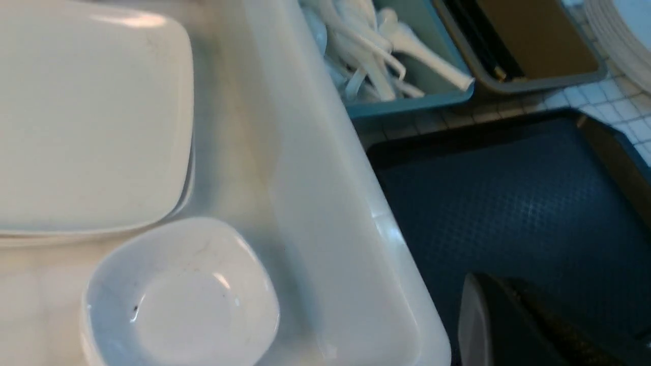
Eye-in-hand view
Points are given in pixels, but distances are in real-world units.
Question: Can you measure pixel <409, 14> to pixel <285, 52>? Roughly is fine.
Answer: 25 centimeters.

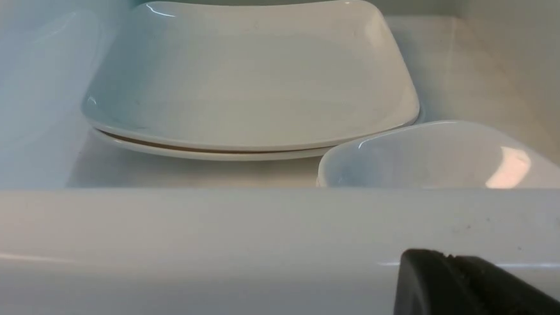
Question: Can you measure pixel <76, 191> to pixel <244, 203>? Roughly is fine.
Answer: 4 centimeters.

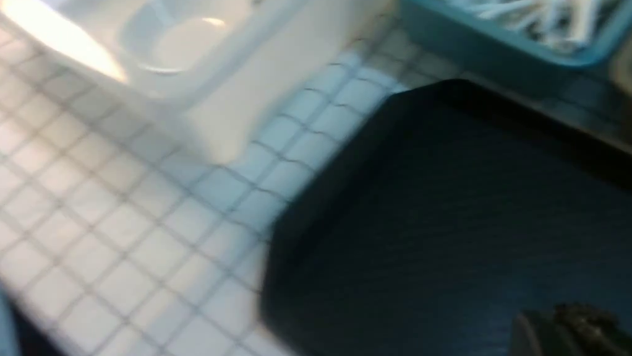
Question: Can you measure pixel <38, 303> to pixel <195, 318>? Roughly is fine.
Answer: 14 centimeters.

